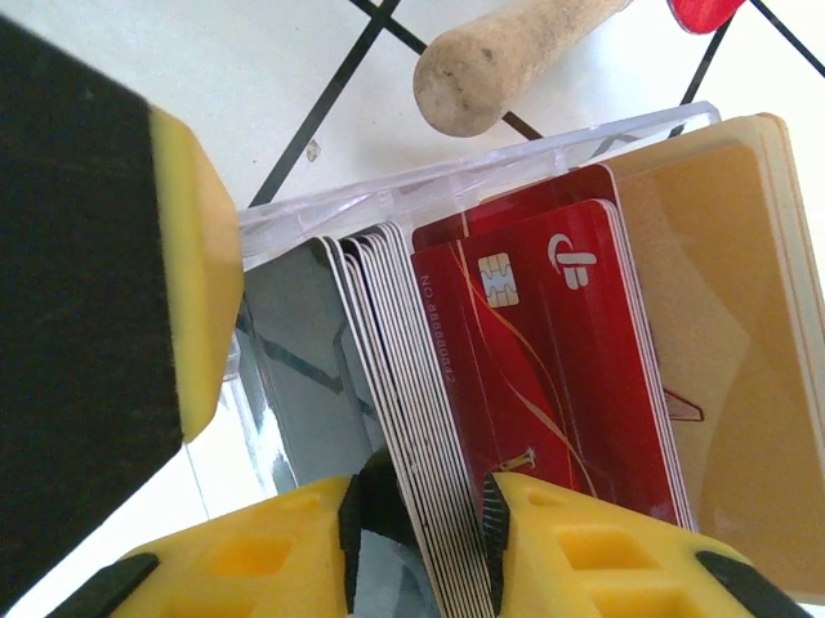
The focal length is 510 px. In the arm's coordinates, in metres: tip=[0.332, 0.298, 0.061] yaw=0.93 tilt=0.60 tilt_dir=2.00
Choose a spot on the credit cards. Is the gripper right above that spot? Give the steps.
Credit cards: at (542, 374)
Spot straight below the gripper: (423, 502)
Error right in the picture ≈ 0.025 m
Error up in the picture ≈ 0.024 m
Picture right, in the arm's axes = (cos(yaw), sin(yaw)) = (cos(0.93), sin(0.93)) = (0.598, 0.802)
Picture up, in the arm's axes = (-sin(yaw), cos(yaw)) = (-0.802, 0.598)
Move = error right · picture right + error up · picture up = 0.025 · (0.598, 0.802) + 0.024 · (-0.802, 0.598) = (-0.004, 0.034) m
Target = tip + move = (0.332, 0.298) + (-0.004, 0.034) = (0.328, 0.332) m
Distance to move = √((-0.004)² + 0.034²) = 0.034 m
Lined up (within 0.02 m)? 0.034 ≥ 0.02, so no
